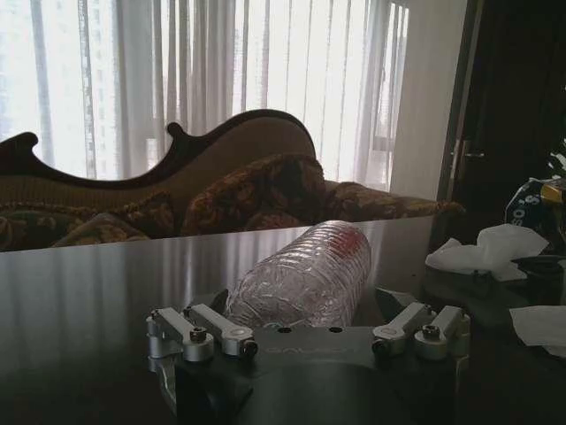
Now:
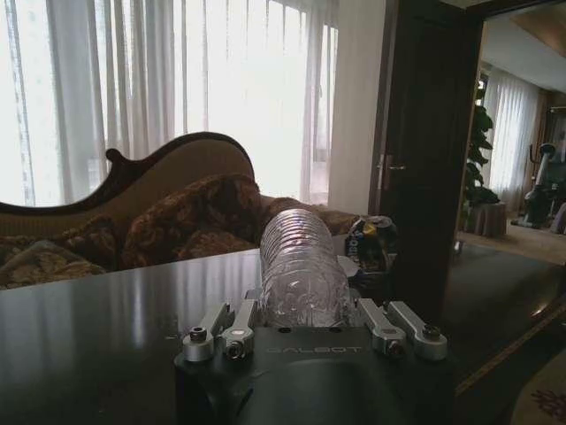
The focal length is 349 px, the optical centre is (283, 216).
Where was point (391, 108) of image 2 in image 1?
[472, 87]
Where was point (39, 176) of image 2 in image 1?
[100, 152]
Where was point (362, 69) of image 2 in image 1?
[438, 45]
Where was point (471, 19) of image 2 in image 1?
out of view
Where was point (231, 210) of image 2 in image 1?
[294, 192]
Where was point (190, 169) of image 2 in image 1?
[251, 147]
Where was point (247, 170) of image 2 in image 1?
[310, 150]
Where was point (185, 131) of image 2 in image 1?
[244, 109]
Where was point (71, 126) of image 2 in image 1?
[132, 102]
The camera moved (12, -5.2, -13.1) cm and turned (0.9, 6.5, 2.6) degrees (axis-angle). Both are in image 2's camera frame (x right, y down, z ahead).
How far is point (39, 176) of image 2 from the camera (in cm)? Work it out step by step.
Same point in image 1: (100, 152)
Lens distortion: small
Without the rotation = (100, 152) rotated by (-0.9, -6.5, -2.6) degrees = (44, 163)
Disparity in y = 163 − 176 = -13 px
Pixels from centre = 163 − 216 = -53 px
Depth = (focal length × move down − pixels from centre × move ahead) ÷ disparity = (349 × (-5.2) − (-53) × (-13.1)) ÷ (-13) = (-1814.8 − 694.3) ÷ (-13) = -2509.1 ÷ (-13) = 193.0 cm
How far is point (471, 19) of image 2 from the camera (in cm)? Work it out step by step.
Same point in image 1: out of view, so can't triangulate
Depth by eye ≈ 239.8 cm
